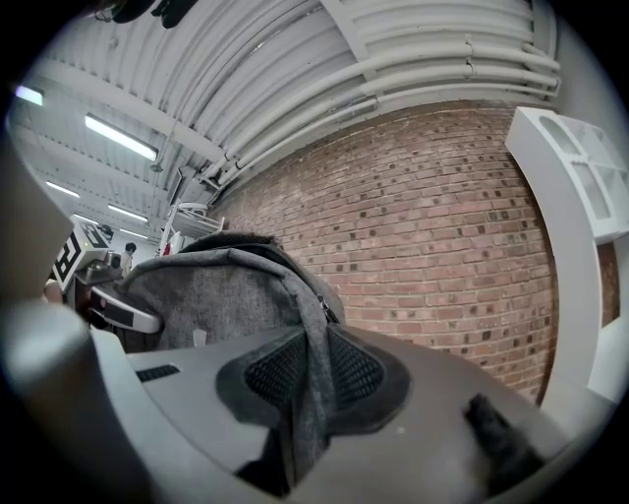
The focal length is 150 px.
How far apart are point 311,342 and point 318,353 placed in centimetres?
1.1

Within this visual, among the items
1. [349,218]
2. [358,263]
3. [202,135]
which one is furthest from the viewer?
[202,135]

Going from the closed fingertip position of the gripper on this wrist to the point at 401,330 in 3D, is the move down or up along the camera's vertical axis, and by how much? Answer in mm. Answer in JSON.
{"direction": "down", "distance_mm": 306}

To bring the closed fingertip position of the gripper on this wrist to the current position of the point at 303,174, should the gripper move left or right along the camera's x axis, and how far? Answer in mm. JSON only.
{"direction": "left", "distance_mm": 114}

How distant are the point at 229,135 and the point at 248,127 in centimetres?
29.5

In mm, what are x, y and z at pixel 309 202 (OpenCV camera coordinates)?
(-61, -362, 1070)

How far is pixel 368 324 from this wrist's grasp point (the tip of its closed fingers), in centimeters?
68.4

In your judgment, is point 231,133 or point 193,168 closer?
point 231,133

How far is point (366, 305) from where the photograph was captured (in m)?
0.693

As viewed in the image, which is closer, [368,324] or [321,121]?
[368,324]

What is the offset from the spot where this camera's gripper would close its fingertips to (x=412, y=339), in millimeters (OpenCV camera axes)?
(431, 340, 436)

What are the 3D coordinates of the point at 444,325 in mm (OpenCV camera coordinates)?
(550, 320, 485)

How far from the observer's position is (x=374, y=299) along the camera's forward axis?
2.225ft

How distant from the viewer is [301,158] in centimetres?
128.5

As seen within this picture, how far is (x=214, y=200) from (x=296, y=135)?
187.7 cm

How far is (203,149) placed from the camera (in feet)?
4.472

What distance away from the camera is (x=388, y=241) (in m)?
0.711

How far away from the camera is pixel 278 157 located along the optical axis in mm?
1472

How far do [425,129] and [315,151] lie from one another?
0.899 metres

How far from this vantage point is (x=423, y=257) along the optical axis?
607 mm

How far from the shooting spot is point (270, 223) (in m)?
1.251

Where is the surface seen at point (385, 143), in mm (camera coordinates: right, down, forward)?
(476, -752, 849)

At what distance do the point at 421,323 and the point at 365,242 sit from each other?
1.571 feet

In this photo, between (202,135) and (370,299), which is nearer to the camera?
(370,299)

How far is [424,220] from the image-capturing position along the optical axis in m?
0.638

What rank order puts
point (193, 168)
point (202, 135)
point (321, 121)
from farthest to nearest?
point (193, 168) > point (202, 135) > point (321, 121)

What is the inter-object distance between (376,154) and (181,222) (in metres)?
2.057
